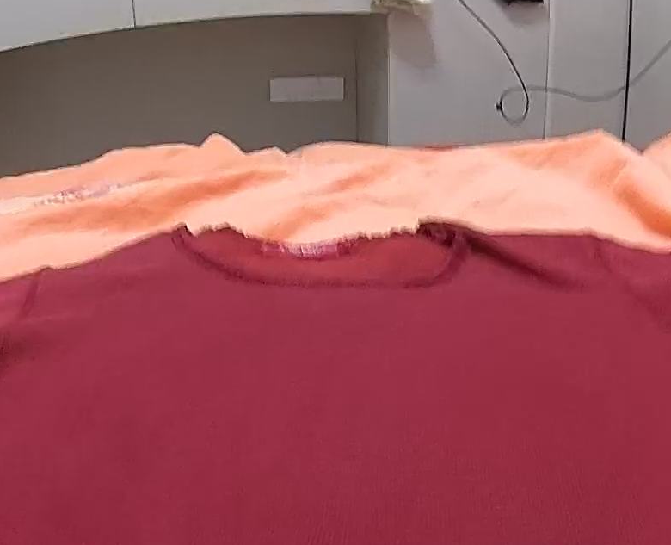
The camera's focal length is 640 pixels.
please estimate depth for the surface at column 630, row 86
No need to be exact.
183cm or so.
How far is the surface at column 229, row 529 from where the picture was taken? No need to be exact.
That's 18cm.
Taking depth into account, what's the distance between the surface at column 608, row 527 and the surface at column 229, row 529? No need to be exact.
Around 12cm.
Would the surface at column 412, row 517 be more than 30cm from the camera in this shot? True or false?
false
